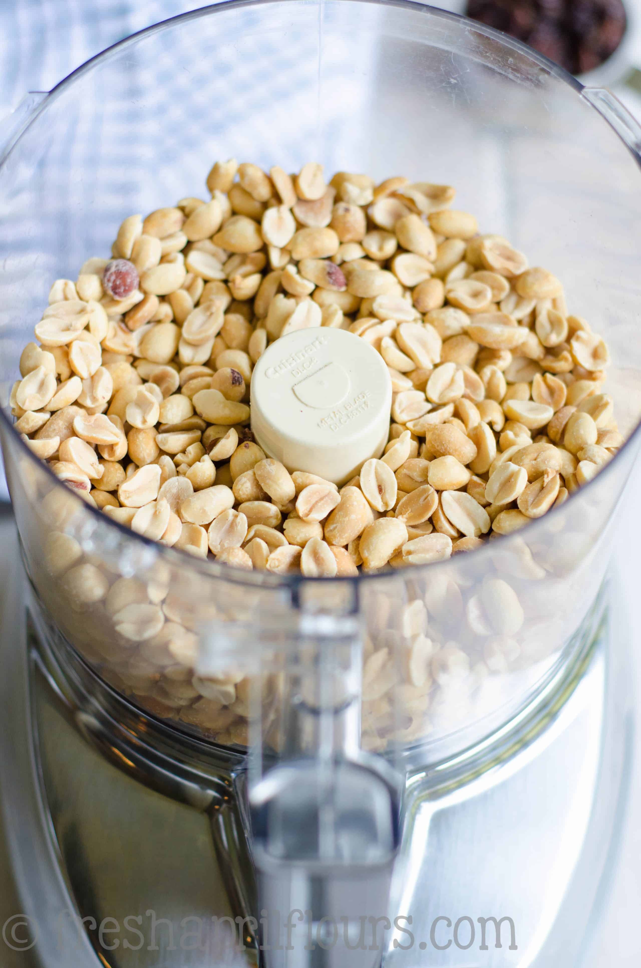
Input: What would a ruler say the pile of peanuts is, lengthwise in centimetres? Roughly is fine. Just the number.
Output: 19
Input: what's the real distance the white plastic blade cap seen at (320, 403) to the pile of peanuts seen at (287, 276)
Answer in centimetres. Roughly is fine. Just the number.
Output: 6
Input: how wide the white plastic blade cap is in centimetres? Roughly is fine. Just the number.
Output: 4
